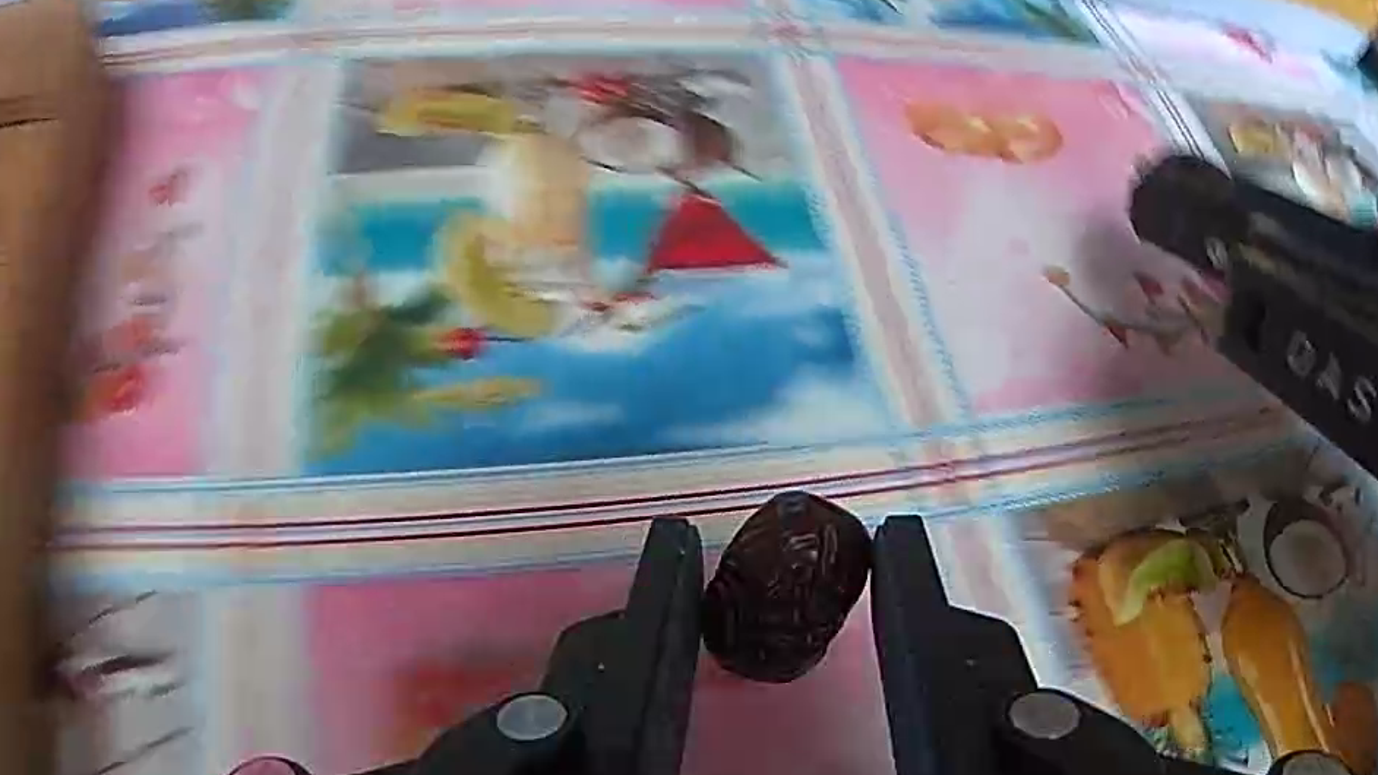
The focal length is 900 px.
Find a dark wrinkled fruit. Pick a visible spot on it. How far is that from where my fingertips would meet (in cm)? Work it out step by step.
Where the fingertips would meet: pixel (785, 541), depth ≈ 13.1 cm
Dark wrinkled fruit: pixel (789, 597), depth ≈ 11.6 cm
Ahead = object depth - fingertip depth = 11.6 - 13.1 = -1.5 cm
Right of the fingertips ≈ 0.0 cm
Down from the fingertips ≈ 0.4 cm
Straight-line distance = √(ahead² + right² + down²) = √((-1.5)² + 0.0² + 0.4²) = 1.6 cm
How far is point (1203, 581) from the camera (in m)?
0.19
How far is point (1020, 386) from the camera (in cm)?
21.2
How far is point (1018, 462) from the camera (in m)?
0.20
